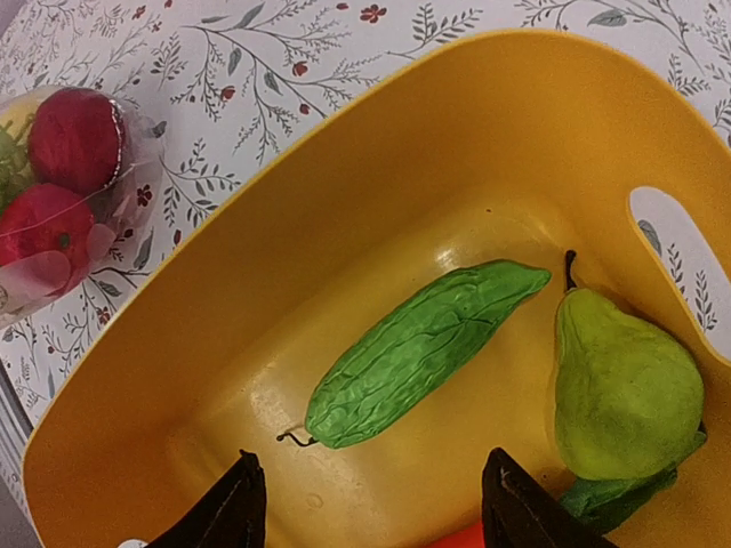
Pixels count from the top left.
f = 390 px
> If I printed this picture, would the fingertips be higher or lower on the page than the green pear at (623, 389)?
lower
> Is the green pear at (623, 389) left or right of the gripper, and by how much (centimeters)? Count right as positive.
9.4
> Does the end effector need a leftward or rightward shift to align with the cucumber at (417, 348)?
right
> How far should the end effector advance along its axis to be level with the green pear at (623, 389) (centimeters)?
2.6
